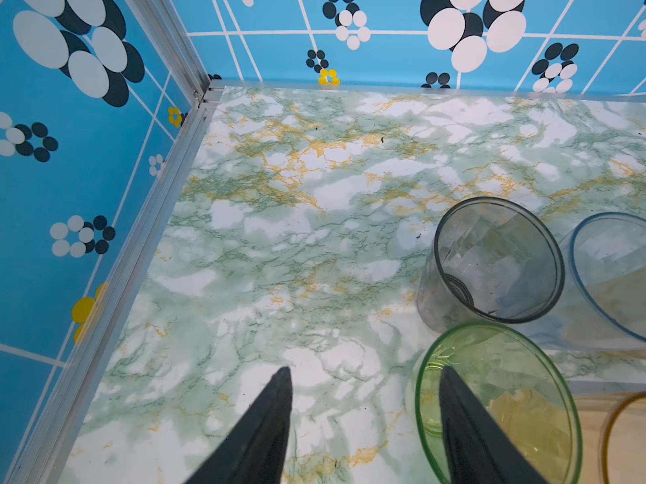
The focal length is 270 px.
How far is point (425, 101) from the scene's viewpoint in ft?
1.39

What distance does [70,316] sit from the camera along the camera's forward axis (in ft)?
1.21

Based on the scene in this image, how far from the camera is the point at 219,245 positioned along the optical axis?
1.195 ft

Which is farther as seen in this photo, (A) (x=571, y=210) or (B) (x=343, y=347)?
(A) (x=571, y=210)

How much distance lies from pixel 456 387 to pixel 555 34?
54.5 cm

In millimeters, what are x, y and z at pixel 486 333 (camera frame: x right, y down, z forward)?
(100, 52, 155)

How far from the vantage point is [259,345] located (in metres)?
0.31

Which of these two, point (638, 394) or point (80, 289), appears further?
point (80, 289)

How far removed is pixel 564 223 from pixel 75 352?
2.032 ft

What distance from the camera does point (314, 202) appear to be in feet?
1.22

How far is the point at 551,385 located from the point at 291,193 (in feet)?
1.07

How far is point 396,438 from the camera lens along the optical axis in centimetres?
25.7

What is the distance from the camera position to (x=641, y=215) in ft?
0.99

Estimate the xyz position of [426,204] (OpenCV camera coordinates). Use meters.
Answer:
(0.141, -0.048, 0.349)

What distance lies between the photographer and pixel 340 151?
1.320 feet

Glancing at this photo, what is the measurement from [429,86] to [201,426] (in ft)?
1.83

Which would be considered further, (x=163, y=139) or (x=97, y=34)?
(x=163, y=139)
